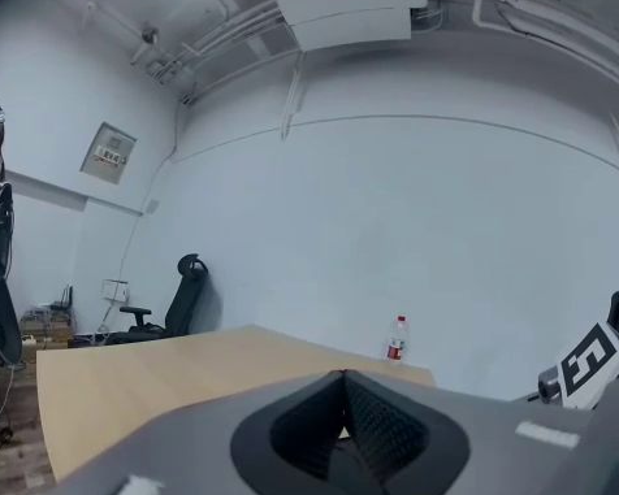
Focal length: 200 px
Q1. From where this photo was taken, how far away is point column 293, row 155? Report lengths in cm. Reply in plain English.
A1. 135.1 cm, roughly.

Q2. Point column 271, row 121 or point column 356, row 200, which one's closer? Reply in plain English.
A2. It's point column 356, row 200.

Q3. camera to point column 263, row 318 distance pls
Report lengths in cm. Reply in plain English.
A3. Close to 115.0 cm.

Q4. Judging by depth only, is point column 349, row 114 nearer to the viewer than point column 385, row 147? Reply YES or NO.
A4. NO

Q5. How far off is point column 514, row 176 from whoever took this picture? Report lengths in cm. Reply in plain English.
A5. It's 71.8 cm away.

